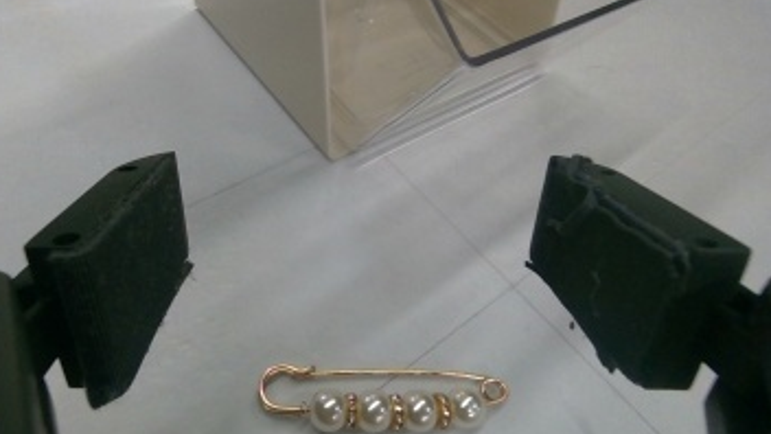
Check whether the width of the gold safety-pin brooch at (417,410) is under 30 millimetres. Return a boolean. true
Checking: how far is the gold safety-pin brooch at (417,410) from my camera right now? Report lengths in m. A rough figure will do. 0.14 metres
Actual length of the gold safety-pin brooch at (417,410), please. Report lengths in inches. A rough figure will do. 3 inches
